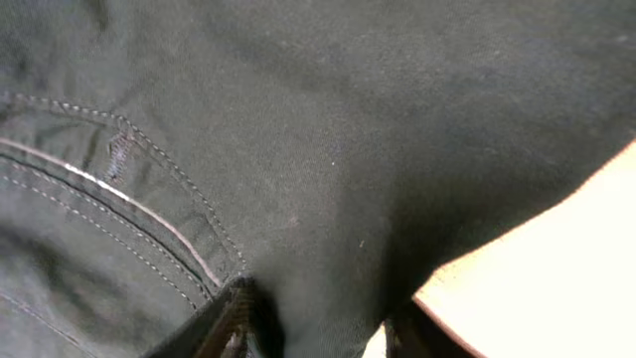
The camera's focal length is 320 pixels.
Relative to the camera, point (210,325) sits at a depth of 6.5cm.
